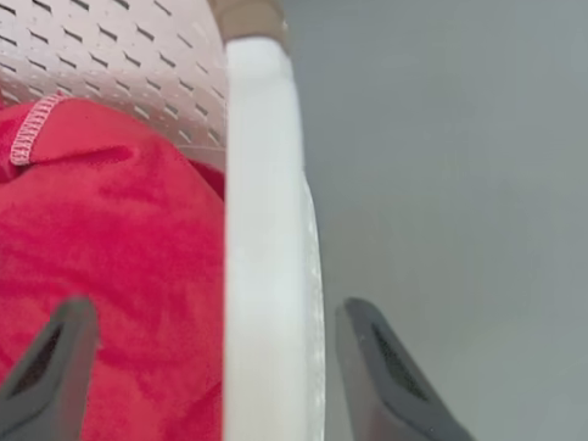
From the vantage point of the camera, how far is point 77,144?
171 millimetres

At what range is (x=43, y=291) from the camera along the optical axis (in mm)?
175

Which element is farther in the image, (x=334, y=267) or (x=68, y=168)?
(x=334, y=267)

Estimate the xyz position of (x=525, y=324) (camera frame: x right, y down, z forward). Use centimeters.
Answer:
(7.8, 3.6, 21.7)

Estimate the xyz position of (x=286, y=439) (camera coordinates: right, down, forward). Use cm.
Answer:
(-0.1, 2.7, 7.4)

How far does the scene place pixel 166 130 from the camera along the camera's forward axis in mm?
191

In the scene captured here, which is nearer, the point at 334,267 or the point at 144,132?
the point at 144,132

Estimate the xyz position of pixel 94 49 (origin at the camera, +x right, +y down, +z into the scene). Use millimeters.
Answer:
(-59, -50, 167)

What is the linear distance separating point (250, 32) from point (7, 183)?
4.68 inches

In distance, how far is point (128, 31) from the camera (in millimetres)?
157

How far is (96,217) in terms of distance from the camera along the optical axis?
0.565ft

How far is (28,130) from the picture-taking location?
0.562ft

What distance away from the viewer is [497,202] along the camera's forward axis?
0.222 metres

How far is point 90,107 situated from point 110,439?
0.335 feet

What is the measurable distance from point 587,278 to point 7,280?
0.626 feet

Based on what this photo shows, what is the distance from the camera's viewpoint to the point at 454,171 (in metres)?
0.225

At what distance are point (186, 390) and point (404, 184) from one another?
10.9 cm

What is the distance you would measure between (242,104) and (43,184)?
110 millimetres

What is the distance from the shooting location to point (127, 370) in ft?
0.575
